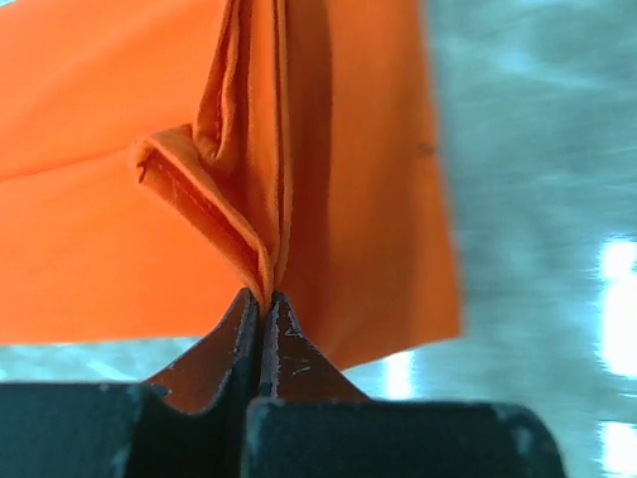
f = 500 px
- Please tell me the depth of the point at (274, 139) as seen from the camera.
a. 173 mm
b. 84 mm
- a
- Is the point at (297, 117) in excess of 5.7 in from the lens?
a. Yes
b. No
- a
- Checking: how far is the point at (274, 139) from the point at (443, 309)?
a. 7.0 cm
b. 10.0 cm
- b
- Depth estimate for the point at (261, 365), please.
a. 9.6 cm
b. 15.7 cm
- a
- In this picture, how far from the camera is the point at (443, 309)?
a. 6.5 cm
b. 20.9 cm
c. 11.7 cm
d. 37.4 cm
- b
